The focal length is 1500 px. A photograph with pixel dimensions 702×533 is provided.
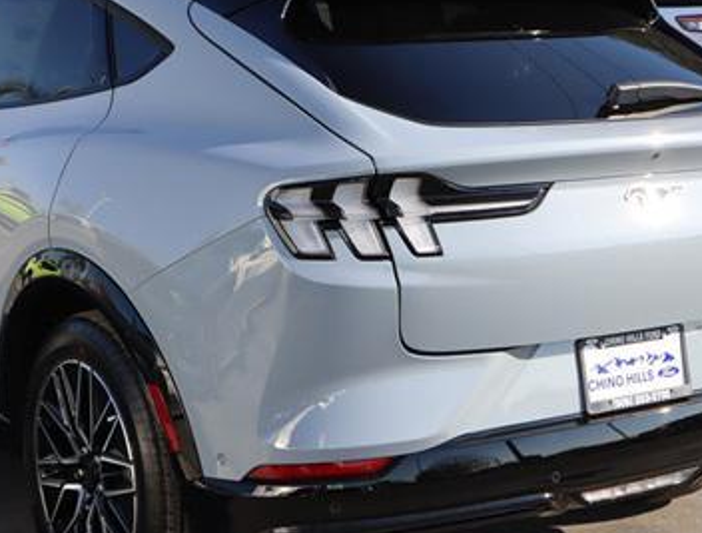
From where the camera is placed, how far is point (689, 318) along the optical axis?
3672 mm

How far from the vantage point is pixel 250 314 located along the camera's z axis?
3.26 metres

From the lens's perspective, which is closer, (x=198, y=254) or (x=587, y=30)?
(x=198, y=254)

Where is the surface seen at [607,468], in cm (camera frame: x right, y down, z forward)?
(60, 48, 355)

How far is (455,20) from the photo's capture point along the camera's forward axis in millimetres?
3758

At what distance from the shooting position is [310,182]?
3.21 m

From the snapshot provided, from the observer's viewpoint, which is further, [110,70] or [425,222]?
[110,70]

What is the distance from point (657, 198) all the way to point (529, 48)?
0.52 meters

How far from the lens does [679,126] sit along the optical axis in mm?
3658

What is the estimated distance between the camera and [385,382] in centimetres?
326

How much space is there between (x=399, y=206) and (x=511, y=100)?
0.49 metres

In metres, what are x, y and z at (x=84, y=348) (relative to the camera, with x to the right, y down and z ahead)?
(-0.67, 0.21, 3.74)

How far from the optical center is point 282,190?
3.24 m

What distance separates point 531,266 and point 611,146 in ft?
1.17

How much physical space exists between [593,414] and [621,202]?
1.63ft

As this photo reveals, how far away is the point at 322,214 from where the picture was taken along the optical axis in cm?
323

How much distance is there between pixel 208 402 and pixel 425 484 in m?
0.52

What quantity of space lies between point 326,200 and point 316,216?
0.14 feet

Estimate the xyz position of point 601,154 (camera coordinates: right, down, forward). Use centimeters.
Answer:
(57, -26, 346)

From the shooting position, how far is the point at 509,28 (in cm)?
383
